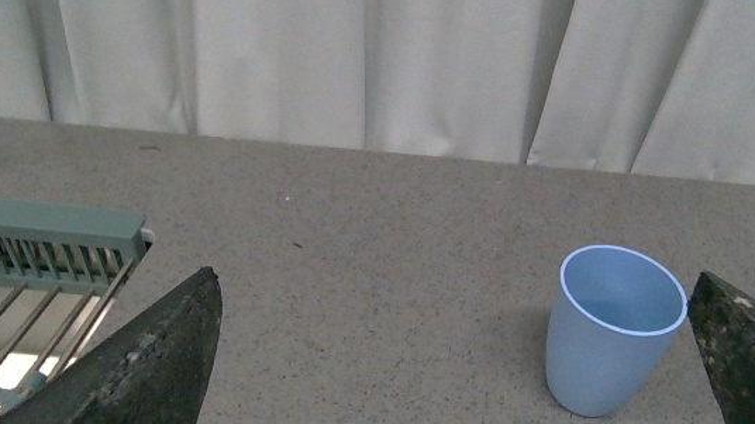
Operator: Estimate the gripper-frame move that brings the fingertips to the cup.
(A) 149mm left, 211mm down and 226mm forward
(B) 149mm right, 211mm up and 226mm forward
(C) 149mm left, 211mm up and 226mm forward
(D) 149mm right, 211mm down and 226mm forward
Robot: D
